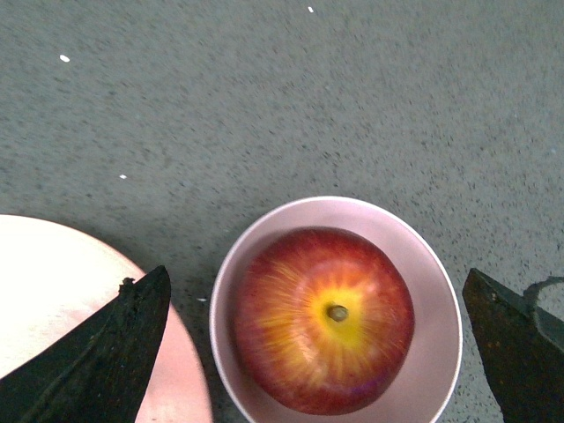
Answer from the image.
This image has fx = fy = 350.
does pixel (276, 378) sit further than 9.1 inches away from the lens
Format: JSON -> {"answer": false}
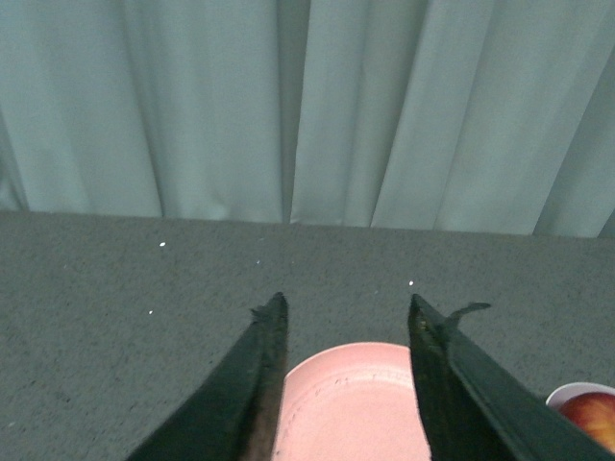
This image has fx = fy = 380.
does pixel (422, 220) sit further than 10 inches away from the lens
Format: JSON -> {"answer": true}
